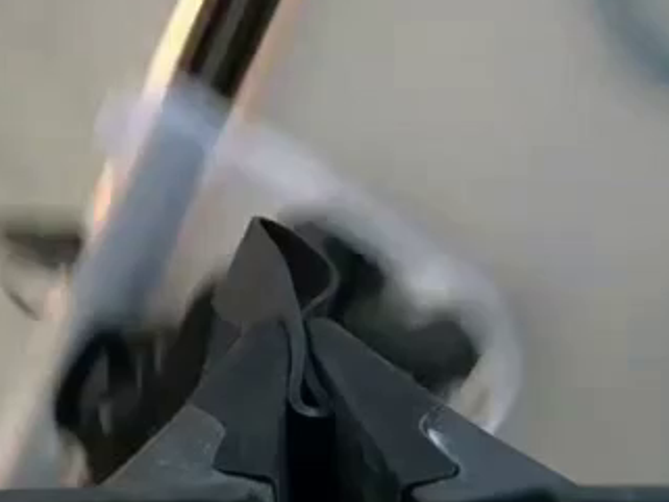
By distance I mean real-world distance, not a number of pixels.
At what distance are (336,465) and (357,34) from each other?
0.20m

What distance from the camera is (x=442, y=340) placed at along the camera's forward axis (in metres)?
0.21

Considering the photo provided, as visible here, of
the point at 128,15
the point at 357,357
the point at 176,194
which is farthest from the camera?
the point at 128,15

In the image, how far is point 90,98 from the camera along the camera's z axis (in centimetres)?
133.8

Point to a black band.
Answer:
(294, 280)

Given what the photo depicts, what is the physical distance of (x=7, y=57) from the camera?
56.35 inches

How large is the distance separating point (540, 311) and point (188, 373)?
11.7cm

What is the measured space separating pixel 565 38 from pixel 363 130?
70mm

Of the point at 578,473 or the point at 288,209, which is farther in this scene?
the point at 288,209

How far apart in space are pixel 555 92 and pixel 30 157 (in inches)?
55.24

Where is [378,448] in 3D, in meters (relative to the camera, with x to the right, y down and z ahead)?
(0.004, 0.019, 0.067)

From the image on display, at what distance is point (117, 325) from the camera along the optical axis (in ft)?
0.86

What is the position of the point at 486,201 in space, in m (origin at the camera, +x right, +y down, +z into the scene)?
(0.049, -0.017, 0.232)

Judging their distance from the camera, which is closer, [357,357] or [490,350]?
[357,357]

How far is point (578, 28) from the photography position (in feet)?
0.72

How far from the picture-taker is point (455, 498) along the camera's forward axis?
5.6 cm

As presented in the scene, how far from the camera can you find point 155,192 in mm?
249

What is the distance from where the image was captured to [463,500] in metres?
0.05
